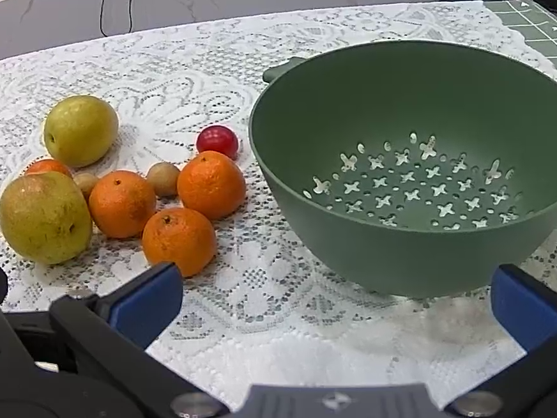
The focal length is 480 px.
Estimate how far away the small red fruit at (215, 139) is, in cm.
37.5
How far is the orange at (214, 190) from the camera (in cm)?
31.3
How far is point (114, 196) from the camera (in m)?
0.284
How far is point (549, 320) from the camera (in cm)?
9.5
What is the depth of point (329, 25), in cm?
59.3
